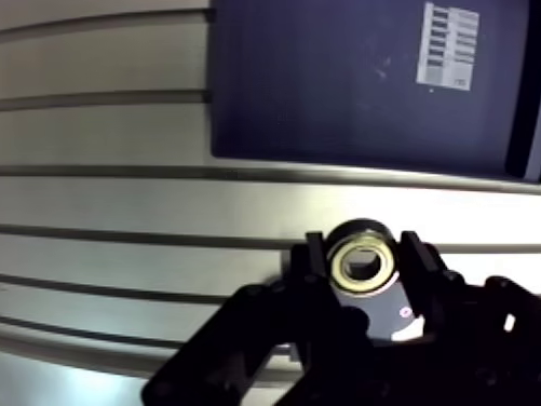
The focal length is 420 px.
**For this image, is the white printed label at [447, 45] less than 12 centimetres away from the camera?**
No

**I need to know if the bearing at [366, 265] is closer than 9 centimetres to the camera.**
No

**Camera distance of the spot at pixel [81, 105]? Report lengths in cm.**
24.9

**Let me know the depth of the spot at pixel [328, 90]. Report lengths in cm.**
23.4

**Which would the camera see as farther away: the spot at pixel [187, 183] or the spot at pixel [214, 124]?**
spot at pixel [187, 183]

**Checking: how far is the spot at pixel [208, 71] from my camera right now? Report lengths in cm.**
23.8

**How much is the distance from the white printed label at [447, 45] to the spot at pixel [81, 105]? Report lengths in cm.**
23.4

